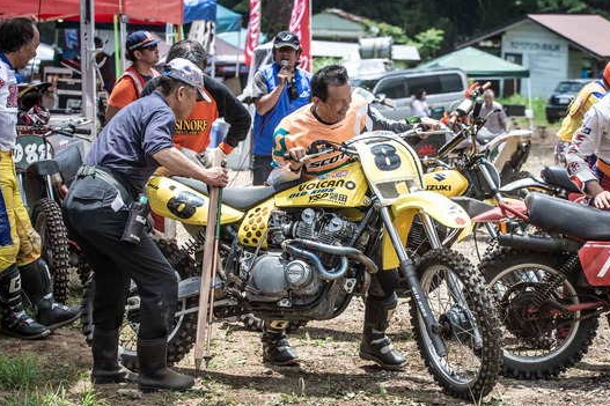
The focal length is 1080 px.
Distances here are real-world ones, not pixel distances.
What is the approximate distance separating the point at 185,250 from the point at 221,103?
129 cm

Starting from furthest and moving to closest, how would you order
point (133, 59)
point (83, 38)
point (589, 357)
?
1. point (83, 38)
2. point (133, 59)
3. point (589, 357)

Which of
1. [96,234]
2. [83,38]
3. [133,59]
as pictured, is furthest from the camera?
[83,38]

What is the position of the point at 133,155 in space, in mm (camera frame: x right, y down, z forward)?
(-918, -254, 5784)

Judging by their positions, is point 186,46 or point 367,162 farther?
point 186,46

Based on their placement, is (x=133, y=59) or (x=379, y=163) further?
(x=133, y=59)

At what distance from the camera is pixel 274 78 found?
8733 millimetres

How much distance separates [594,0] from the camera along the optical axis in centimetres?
5240

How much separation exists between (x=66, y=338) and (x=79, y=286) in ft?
5.27

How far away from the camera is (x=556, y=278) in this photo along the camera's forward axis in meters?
6.17

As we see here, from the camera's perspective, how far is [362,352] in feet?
21.3

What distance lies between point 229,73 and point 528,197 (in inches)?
853

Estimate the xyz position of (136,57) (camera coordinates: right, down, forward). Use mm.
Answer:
(-1252, -1080, 8004)

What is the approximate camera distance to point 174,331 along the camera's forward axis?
20.8 ft

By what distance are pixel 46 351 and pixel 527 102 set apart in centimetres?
3480

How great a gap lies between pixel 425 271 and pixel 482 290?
0.49 metres

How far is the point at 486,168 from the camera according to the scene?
8.64 metres

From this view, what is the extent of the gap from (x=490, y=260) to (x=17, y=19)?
3.62 m

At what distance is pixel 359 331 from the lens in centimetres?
768

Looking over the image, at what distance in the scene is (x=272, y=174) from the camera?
21.4ft

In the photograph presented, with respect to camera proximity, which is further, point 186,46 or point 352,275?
point 186,46

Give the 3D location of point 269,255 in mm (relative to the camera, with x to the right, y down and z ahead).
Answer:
(-207, 300, 6207)

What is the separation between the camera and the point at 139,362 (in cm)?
585
